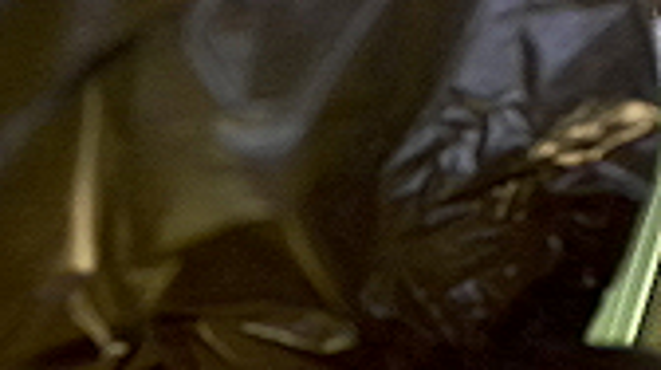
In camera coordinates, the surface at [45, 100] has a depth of 0.108 meters.
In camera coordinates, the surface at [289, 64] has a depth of 0.130 meters.
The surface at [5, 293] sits 0.111 meters from the camera.
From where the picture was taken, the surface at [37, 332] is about 0.114 meters away.
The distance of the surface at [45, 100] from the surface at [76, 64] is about 0.014 meters.
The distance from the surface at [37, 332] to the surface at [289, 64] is 0.121 meters.
